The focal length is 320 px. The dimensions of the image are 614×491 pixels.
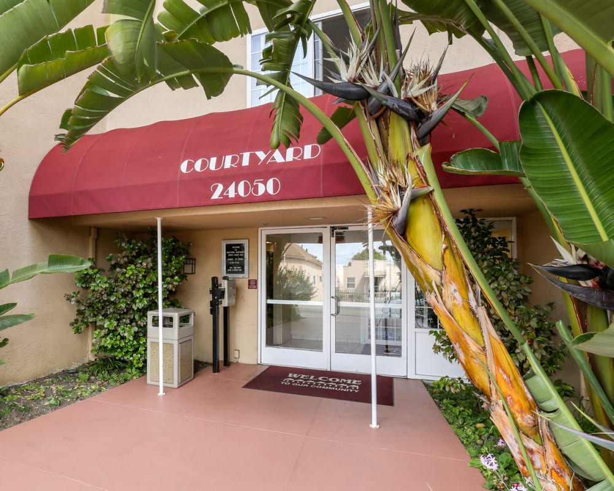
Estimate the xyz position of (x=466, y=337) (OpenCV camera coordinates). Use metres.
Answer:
(0.95, 0.54, 1.89)

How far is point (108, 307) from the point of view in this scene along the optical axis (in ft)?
19.0

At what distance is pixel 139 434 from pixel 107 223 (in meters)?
3.68

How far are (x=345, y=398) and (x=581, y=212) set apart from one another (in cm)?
416

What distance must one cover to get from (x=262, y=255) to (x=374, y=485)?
13.6 feet

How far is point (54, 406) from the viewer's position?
14.9 ft

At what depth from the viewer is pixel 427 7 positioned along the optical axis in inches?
101

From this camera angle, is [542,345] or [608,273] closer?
[608,273]

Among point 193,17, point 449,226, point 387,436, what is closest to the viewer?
point 449,226

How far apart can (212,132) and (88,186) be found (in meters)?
2.10

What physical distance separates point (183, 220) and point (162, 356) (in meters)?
2.20

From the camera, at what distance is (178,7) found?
2.93 metres

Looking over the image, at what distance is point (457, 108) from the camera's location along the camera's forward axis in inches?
97.3

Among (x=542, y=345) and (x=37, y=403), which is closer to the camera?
(x=542, y=345)

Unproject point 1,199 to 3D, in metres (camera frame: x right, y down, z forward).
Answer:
(-4.79, -0.73, 5.00)

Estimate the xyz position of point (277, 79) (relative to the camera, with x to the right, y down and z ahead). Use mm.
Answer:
(-319, -1819, 3488)

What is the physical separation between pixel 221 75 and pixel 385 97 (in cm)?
173

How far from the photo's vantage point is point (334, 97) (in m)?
4.28

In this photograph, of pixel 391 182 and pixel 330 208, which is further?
pixel 330 208

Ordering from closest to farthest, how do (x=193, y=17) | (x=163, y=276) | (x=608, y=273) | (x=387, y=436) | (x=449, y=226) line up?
(x=608, y=273)
(x=449, y=226)
(x=193, y=17)
(x=387, y=436)
(x=163, y=276)

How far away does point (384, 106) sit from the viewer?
2.23m

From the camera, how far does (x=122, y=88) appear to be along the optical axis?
8.69 feet

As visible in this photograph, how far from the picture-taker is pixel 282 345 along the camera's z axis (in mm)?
6211
